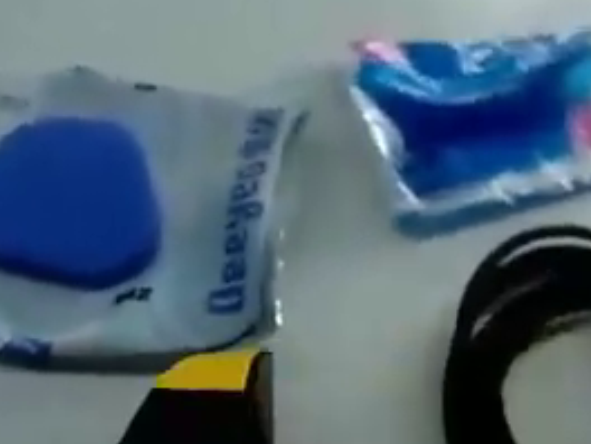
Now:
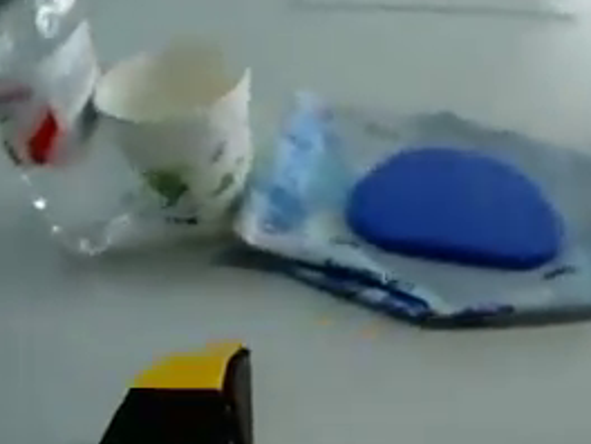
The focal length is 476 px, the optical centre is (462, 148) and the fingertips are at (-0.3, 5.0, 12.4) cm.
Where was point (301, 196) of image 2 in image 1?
out of view
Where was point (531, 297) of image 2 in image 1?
[77, 332]
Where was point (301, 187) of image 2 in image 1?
out of view
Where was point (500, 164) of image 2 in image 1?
[122, 133]
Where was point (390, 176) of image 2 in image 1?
out of view
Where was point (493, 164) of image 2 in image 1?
[114, 134]
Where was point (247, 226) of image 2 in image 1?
out of view
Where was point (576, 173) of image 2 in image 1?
[210, 138]
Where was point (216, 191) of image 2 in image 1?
out of view
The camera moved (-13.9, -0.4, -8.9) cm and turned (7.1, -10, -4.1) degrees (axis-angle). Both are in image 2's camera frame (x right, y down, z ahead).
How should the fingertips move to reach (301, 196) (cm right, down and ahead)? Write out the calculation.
Match in image 1: out of view, so can't triangulate
Depth ≈ 23.0 cm
Right of the camera ≈ -8.2 cm
Down from the camera ≈ 2.4 cm
Offset = (right, down, depth) − fingertips = (-8.2, 2.4, 23.0) − (-0.3, 5.0, 12.4) = (-7.9, -2.6, 10.6) cm
Between the fingers? no
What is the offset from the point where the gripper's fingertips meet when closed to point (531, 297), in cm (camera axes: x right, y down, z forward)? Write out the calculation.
Match in image 1: (77, 332)
Lens distortion: too large to triangulate
Depth ≈ 21.2 cm
Right of the camera ≈ 3.2 cm
Down from the camera ≈ 6.9 cm
Offset = (right, down, depth) − fingertips = (3.2, 6.9, 21.2) − (-0.3, 5.0, 12.4) = (3.5, 1.9, 8.8) cm
Between the fingers? no
